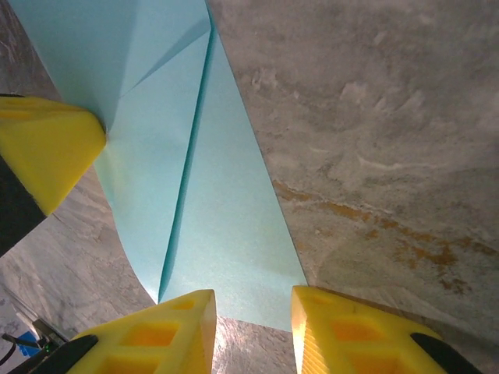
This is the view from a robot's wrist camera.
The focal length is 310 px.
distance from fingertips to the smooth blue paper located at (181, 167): 5.2 cm.
